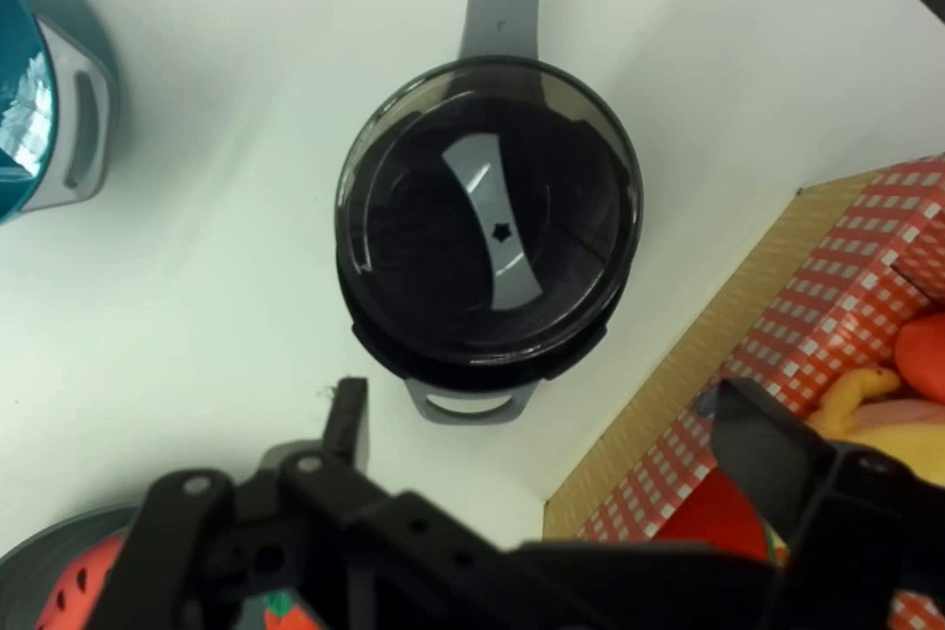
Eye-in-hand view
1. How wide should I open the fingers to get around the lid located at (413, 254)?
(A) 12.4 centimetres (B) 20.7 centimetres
A
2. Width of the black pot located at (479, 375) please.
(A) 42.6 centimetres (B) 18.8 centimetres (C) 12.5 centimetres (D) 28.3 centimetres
C
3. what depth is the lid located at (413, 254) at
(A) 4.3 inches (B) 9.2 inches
B
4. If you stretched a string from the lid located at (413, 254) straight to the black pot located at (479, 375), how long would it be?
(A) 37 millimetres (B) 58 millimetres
B
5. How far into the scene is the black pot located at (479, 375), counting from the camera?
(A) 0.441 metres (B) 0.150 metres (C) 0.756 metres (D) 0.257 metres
D
